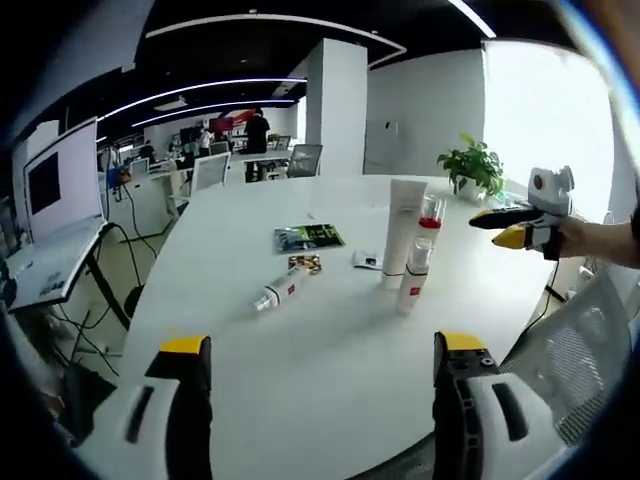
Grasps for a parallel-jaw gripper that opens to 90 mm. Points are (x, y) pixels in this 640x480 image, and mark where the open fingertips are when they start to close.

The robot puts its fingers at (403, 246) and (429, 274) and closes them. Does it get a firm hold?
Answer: No

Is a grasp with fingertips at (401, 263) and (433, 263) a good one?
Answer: Yes

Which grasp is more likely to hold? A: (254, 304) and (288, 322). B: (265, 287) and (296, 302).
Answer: B

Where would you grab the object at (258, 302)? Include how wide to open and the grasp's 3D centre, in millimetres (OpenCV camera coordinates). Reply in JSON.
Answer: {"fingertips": [[264, 285], [307, 296]], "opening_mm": 79, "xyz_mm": [-64, 83, 334]}

